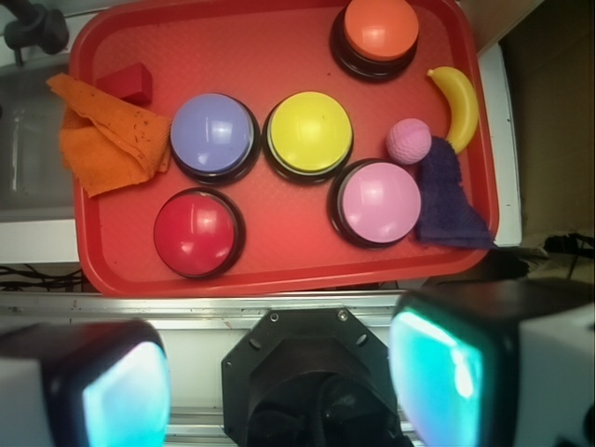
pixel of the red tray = x=279, y=265
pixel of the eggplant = not in the image
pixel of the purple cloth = x=445, y=200
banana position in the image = x=458, y=104
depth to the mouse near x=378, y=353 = not in the image
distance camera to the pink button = 26.9 cm
